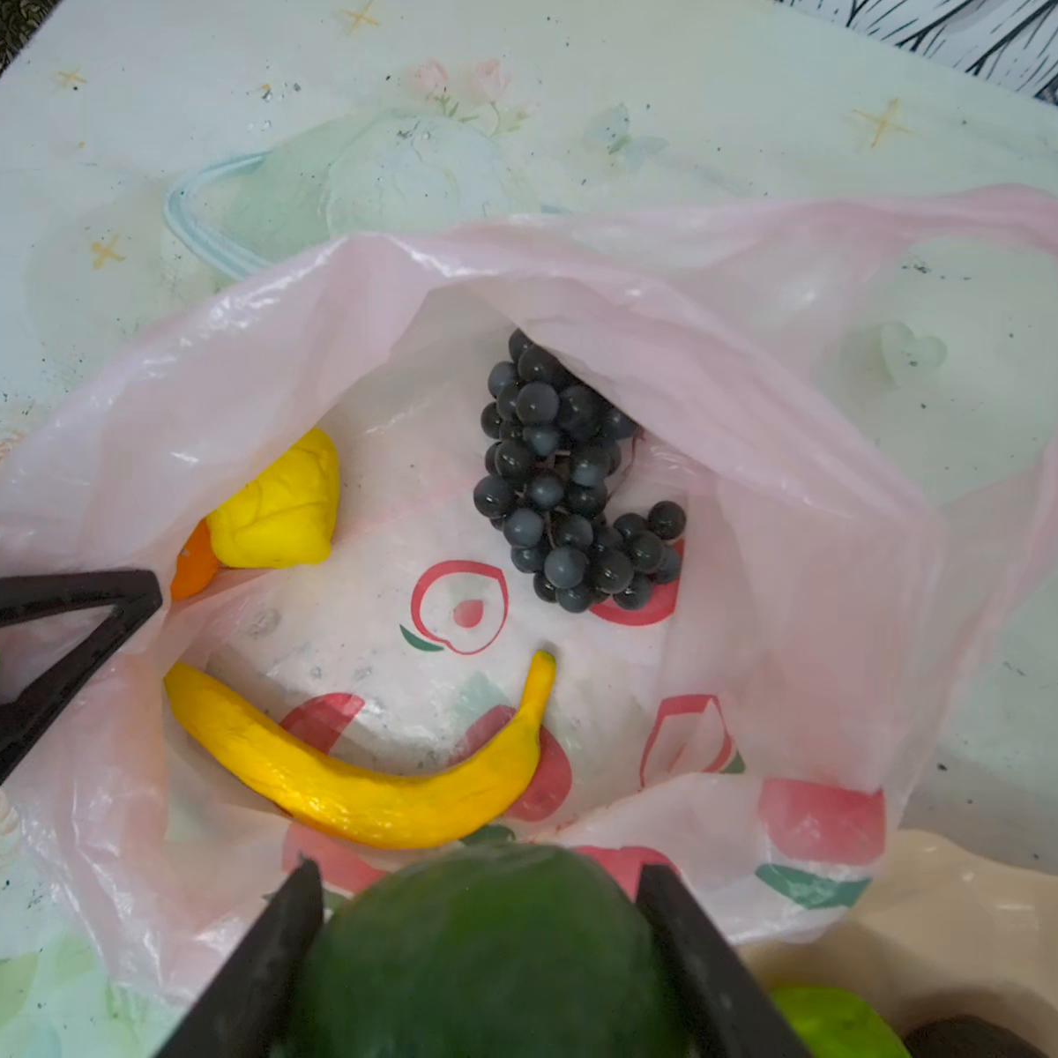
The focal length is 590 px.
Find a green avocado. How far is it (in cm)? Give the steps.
Pixel: (490, 953)
Endpoints: (310, 951), (656, 951)
Span in pixels = 656 − 310 = 346 px
True span ≈ 4.4 cm
Depth = focal length × true span / span in pixels = 590 × 4.4 / 346 = 7.5 cm
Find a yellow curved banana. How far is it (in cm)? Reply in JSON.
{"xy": [378, 809], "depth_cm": 26.4}
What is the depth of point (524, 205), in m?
0.35
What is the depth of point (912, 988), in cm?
23.7
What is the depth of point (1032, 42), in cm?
32.4
